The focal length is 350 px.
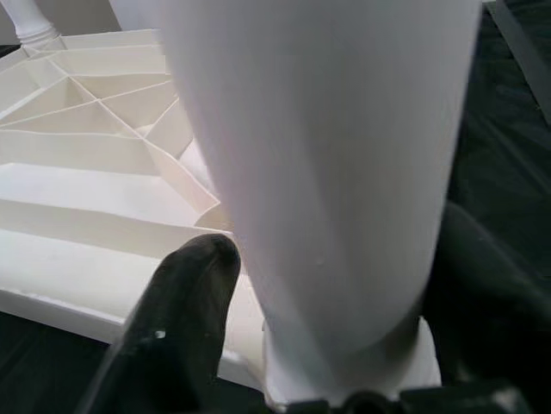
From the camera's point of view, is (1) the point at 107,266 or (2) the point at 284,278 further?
(1) the point at 107,266

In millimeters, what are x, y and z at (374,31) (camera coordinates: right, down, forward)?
(14, -24, 49)

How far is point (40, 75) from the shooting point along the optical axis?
40.1 centimetres

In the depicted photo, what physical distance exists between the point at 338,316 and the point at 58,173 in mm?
294

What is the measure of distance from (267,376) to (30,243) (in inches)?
8.17

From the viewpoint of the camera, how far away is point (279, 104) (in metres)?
0.054

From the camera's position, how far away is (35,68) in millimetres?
405

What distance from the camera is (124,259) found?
0.209m

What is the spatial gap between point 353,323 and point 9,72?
485mm

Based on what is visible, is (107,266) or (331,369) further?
(107,266)

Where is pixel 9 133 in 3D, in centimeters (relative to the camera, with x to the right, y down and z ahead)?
(-22.3, -5.8, 29.1)

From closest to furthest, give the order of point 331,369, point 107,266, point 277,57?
point 277,57 → point 331,369 → point 107,266

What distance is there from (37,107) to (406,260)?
0.404 m

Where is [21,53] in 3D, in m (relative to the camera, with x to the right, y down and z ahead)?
(-0.308, -0.181, 0.420)

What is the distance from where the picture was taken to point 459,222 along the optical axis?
0.220 ft

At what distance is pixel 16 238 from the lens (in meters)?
0.225

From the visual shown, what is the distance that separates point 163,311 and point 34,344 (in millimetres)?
169

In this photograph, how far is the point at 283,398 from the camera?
3.21 inches

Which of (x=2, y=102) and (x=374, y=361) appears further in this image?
(x=2, y=102)

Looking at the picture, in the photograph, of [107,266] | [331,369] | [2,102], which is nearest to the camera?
[331,369]

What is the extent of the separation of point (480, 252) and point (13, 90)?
46.5 centimetres

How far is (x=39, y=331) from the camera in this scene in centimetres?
18.8

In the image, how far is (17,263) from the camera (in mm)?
208
